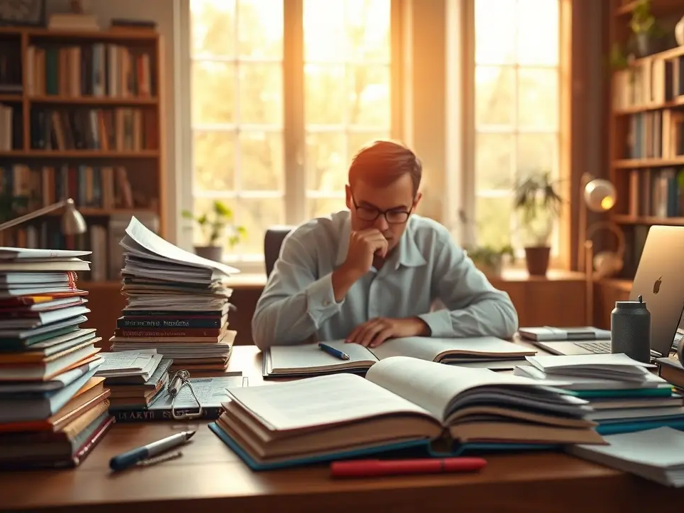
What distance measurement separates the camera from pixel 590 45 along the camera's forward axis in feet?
14.7

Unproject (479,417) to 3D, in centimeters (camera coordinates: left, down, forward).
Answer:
(-18, 21, 102)

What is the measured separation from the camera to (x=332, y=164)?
4524 millimetres

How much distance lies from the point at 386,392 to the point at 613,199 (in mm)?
3118

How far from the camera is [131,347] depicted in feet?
5.10

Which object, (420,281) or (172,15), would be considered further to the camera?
(172,15)

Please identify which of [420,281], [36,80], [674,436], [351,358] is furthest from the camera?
[36,80]

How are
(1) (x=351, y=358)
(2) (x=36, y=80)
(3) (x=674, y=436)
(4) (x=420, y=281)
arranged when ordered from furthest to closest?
1. (2) (x=36, y=80)
2. (4) (x=420, y=281)
3. (1) (x=351, y=358)
4. (3) (x=674, y=436)

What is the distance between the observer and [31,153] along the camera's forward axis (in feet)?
13.1

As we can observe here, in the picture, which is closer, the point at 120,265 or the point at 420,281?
the point at 420,281

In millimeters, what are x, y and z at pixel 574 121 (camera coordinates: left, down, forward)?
(-1323, -768, 4465)

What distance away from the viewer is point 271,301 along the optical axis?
1.99 m

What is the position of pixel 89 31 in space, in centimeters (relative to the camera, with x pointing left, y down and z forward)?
(124, -111, 395)

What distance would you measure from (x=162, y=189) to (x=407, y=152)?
2.31 metres

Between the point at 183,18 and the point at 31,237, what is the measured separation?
1418mm

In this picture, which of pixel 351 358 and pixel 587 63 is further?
pixel 587 63

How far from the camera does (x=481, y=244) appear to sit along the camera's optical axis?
459cm

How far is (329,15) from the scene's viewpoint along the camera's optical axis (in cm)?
448

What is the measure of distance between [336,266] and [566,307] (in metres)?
2.25

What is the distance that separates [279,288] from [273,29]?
9.07 ft

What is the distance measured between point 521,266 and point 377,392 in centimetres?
373

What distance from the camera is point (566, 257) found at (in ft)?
14.8

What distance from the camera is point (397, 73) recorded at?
179 inches
